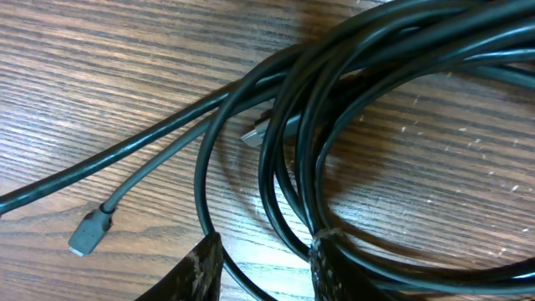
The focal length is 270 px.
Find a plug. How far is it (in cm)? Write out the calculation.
Location: (95, 225)
Opposite edges: (80, 223), (102, 238)
Apparent span = √((102 − 80)² + (238 − 223)²) = 27 px
Real span ≈ 1.3 cm
Depth = focal length × real span ÷ apparent span = 270 × 1.3 ÷ 27 = 13.0 cm
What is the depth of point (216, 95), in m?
0.095
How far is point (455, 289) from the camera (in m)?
0.104
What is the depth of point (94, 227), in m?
0.136
